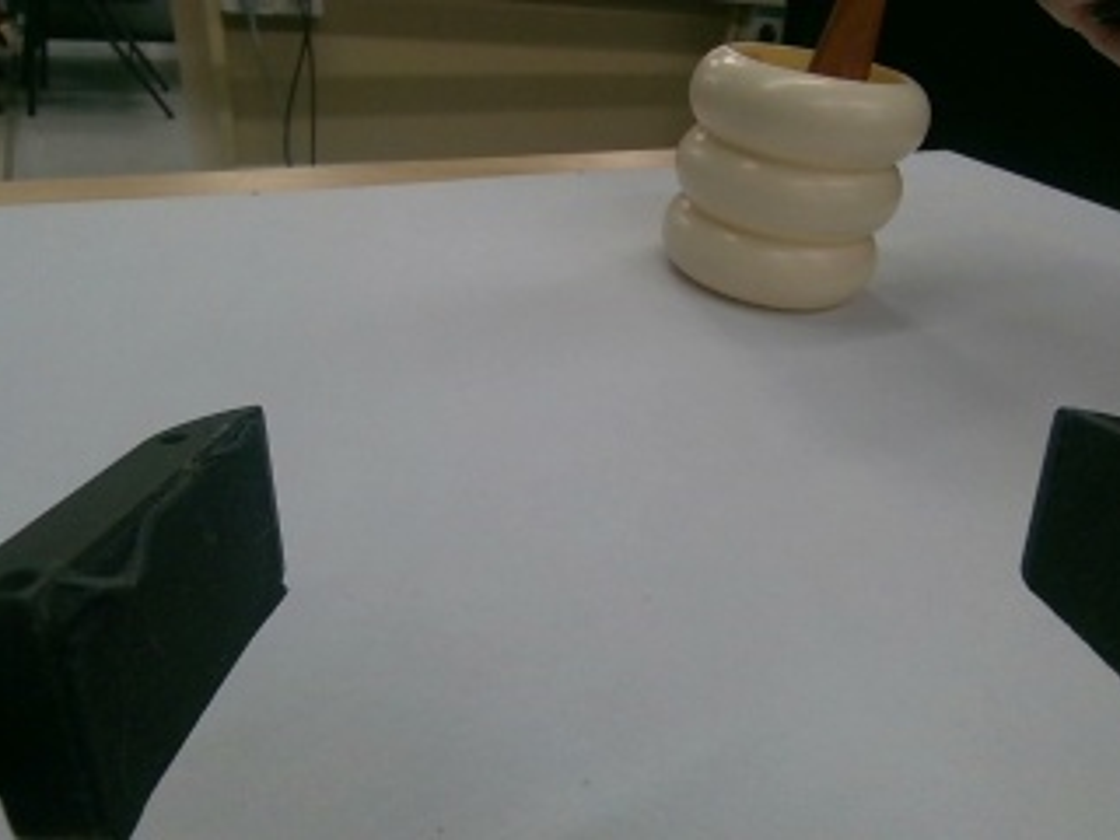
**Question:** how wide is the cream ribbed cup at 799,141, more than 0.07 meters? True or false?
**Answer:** true

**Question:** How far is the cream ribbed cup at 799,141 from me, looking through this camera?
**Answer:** approx. 30.4 centimeters

